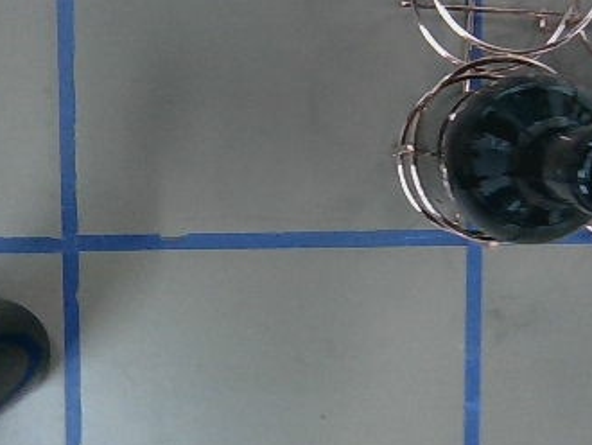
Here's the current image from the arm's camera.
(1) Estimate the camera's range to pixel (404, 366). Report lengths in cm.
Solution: 50.3
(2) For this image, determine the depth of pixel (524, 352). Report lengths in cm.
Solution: 50.0
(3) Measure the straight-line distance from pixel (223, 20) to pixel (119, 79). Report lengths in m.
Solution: 0.071
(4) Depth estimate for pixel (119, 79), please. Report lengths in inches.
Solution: 19.7
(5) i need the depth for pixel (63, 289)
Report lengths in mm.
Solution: 508
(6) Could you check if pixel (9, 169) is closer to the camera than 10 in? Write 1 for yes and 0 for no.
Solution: 0
